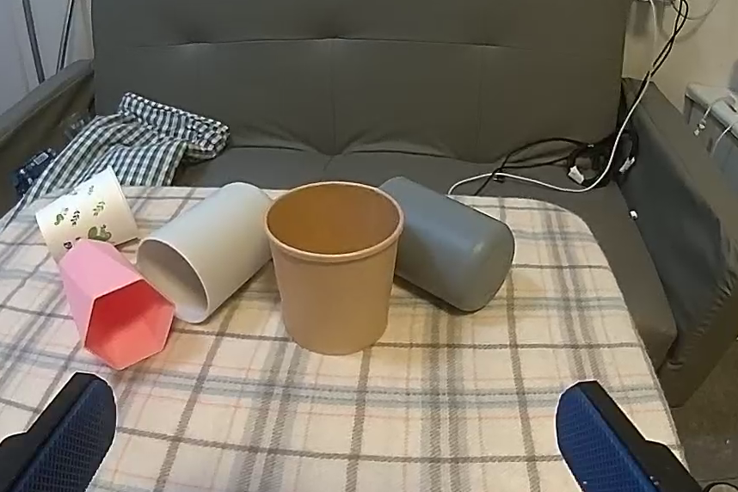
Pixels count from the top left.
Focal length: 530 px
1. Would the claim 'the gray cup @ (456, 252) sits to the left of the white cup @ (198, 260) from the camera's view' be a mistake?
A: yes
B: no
A
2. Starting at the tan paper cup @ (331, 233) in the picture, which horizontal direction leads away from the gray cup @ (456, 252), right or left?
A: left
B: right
A
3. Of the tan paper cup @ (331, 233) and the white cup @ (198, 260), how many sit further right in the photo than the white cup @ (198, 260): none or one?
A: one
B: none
A
